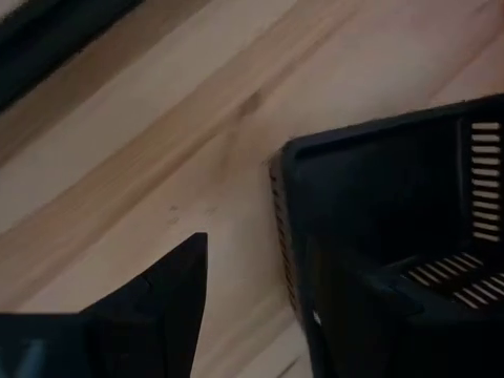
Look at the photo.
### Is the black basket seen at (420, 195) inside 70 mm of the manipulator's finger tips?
No

